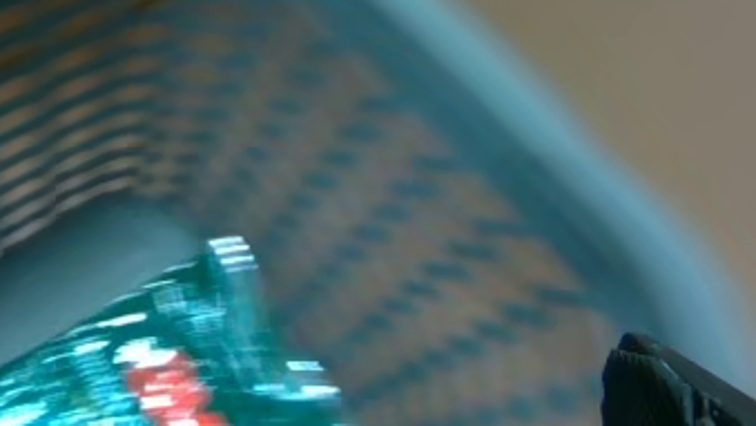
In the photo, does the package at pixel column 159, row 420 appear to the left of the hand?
yes
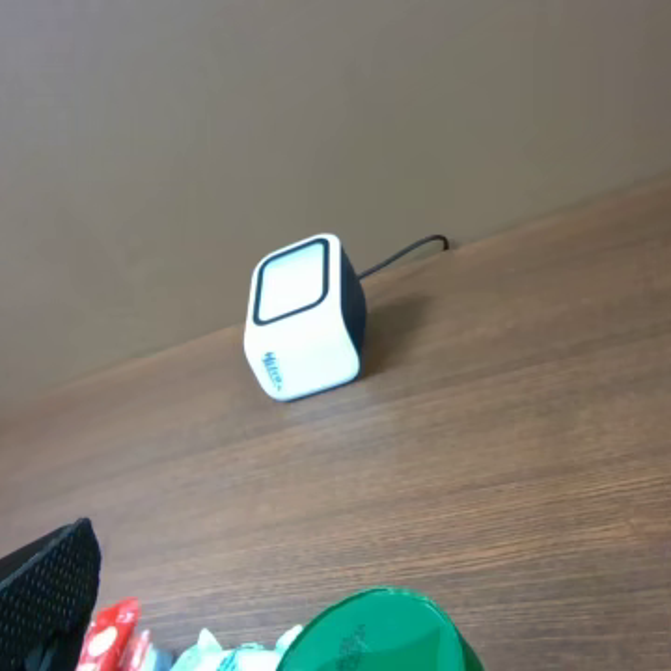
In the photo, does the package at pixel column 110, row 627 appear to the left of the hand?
yes
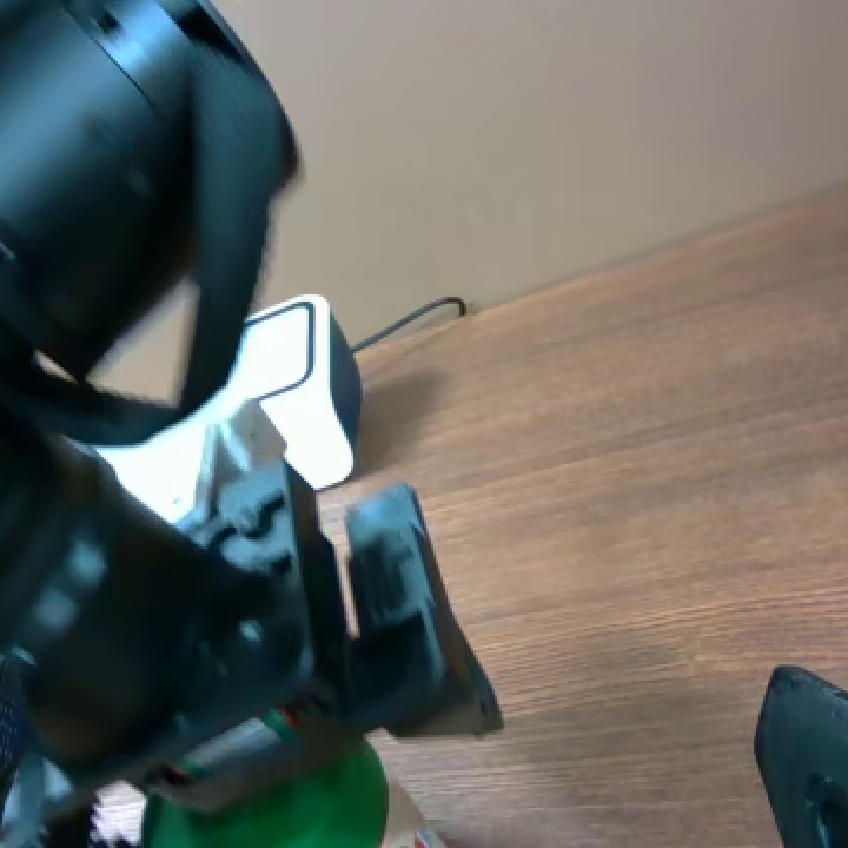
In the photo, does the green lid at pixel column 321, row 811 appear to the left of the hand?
yes
